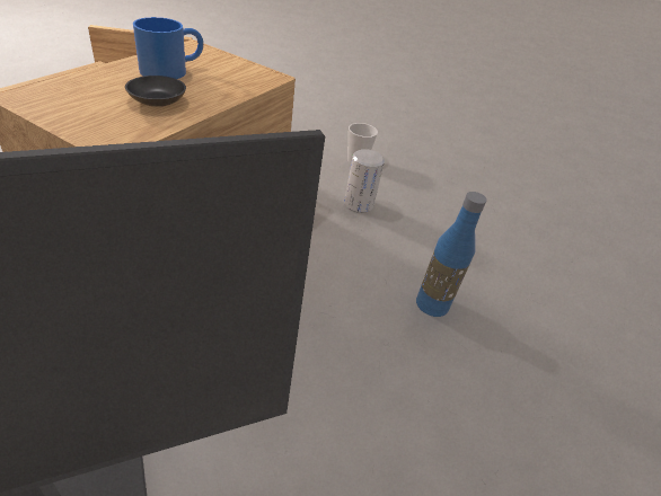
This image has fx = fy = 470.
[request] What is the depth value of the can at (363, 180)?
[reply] 37.5 inches
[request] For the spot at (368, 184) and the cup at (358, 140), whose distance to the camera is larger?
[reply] the cup at (358, 140)
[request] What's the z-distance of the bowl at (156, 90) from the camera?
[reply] 28.6 inches
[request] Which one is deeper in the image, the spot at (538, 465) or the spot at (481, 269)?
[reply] the spot at (481, 269)
